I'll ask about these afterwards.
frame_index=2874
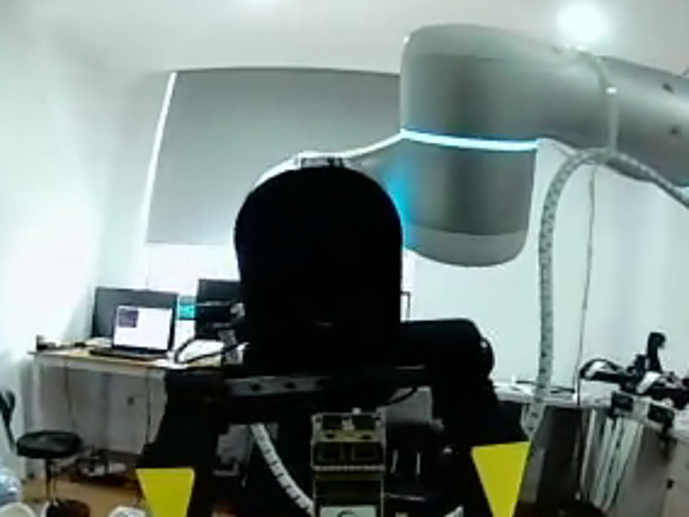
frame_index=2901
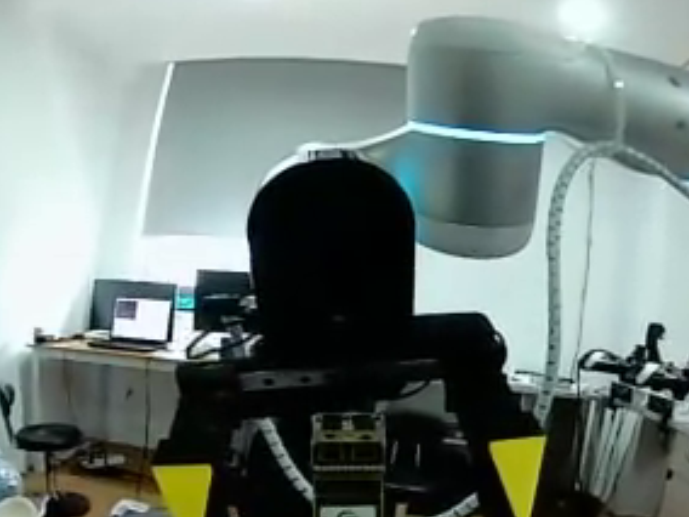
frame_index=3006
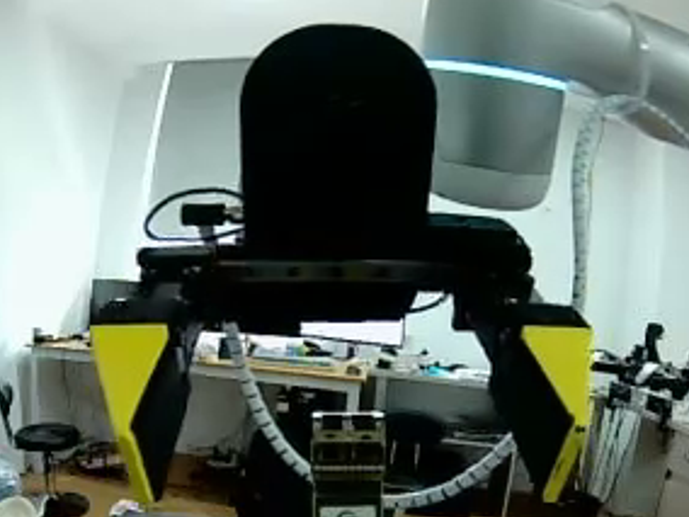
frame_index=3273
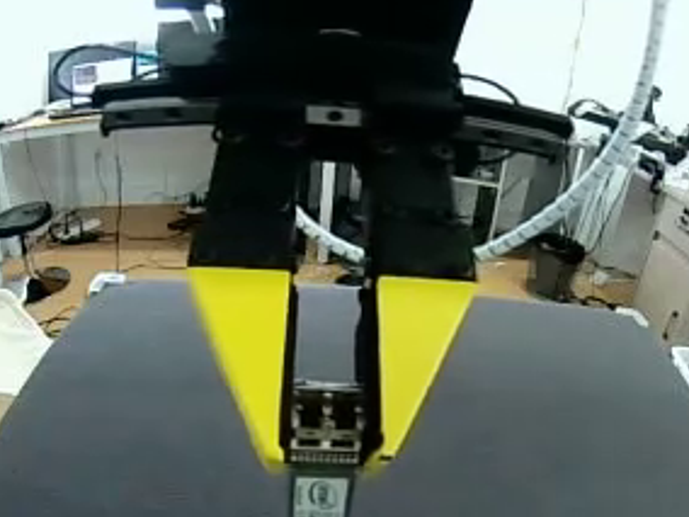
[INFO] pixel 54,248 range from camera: 2.6 m
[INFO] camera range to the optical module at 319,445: 0.1 m
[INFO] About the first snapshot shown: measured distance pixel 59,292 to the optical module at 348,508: 3.1 m
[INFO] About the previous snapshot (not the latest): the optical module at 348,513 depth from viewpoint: 0.1 m
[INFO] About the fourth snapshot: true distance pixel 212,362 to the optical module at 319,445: 0.4 m
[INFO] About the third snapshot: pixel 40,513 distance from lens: 1.8 m
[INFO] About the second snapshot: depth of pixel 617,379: 2.2 m
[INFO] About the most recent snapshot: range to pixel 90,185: 2.8 m
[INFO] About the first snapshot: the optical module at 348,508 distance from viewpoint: 0.1 m
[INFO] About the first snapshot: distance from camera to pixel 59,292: 2.7 m
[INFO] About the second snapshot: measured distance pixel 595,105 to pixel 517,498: 0.3 m
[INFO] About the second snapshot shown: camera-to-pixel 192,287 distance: 3.0 m
